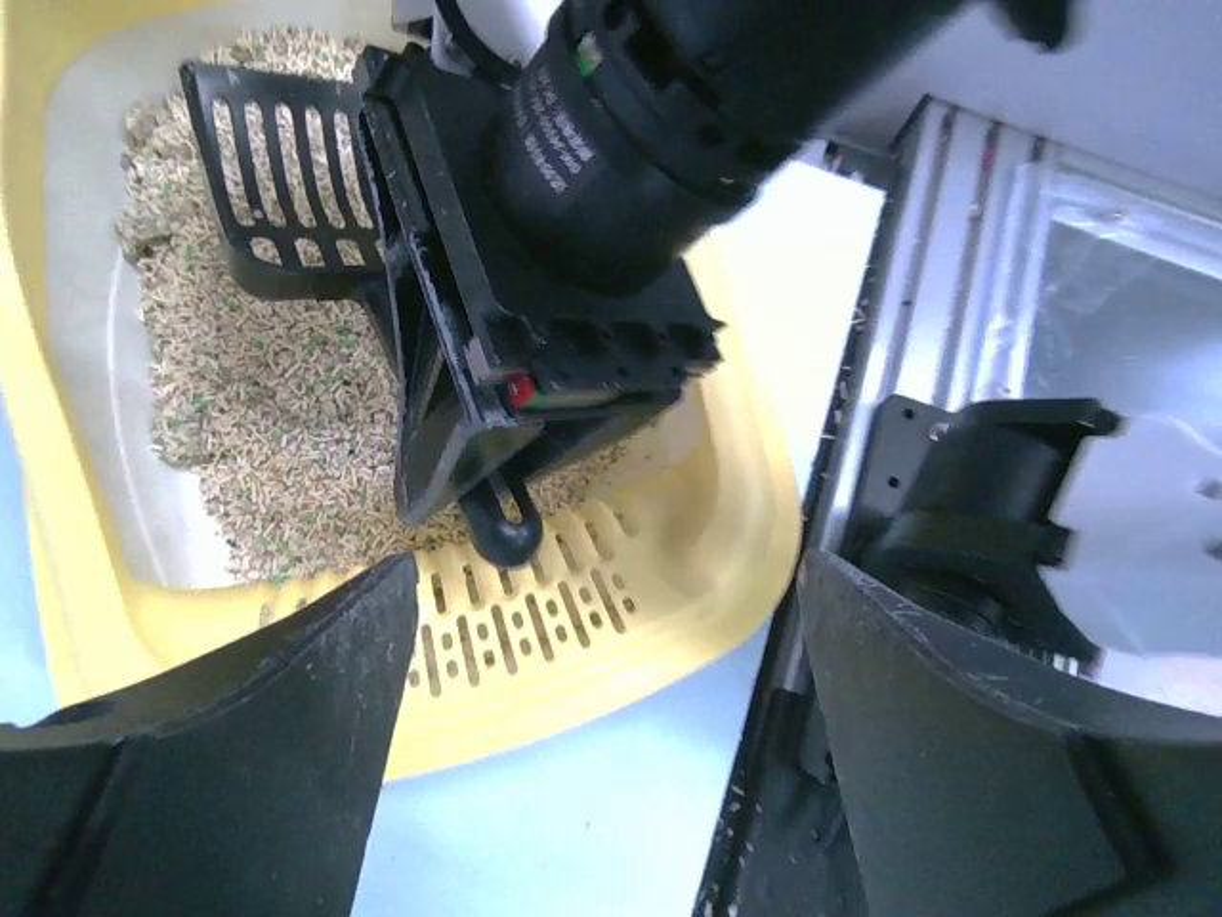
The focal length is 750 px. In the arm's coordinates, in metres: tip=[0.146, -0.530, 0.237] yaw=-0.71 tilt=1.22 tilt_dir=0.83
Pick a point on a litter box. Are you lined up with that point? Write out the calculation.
Litter box: at (655, 577)
Where the gripper would land if it went straight down: (577, 626)
Gap right in the image ≈ 0.028 m
Gap up in the image ≈ 0.018 m
Image right, in the arm's axes = (cos(yaw), sin(yaw)) = (cos(-0.71), sin(-0.71)) = (0.758, -0.652)
Image up, in the arm's axes = (-sin(yaw), cos(yaw)) = (0.652, 0.758)
Move = gap right × image right + gap up × image up = 0.028 × (0.758, -0.652) + 0.018 × (0.652, 0.758) = (0.033, -0.005) m
Goal = tip + move = (0.146, -0.530) + (0.033, -0.005) = (0.179, -0.535) m
Length of the move = √(0.033² + (-0.005)²) = 0.033 m
Lined up (within 0.02 m)? 0.033 ≥ 0.02, so no
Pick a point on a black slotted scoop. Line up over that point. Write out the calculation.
Black slotted scoop: at (273, 132)
Where the gripper would land if it went straight down: (577, 626)
Gap right in the image ≈ -0.111 m
Gap up in the image ≈ 0.162 m
Image right, in the arm's axes = (cos(yaw), sin(yaw)) = (cos(-0.71), sin(-0.71)) = (0.758, -0.652)
Image up, in the arm's axes = (-sin(yaw), cos(yaw)) = (0.652, 0.758)
Move = gap right × image right + gap up × image up = -0.111 × (0.758, -0.652) + 0.162 × (0.652, 0.758) = (0.021, 0.195) m
Goal = tip + move = (0.146, -0.530) + (0.021, 0.195) = (0.167, -0.335) m
Length of the move = √(0.021² + 0.195²) = 0.196 m
Lined up before moving (within 0.02 m)? 0.196 ≥ 0.02, so no
